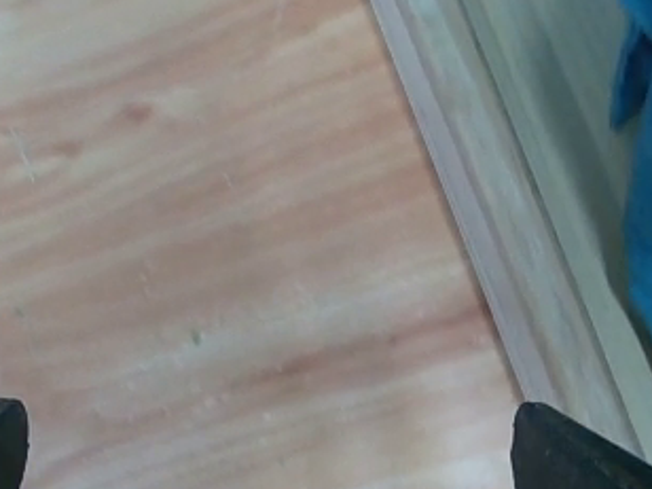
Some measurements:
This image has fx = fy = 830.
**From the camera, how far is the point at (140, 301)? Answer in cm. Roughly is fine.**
30 cm

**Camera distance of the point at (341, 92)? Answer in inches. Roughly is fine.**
12 in

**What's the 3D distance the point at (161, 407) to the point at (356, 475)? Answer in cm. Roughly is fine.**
7 cm

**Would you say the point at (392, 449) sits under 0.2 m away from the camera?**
no

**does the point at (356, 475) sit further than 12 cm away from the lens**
yes

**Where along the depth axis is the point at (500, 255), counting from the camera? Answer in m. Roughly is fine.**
0.26 m

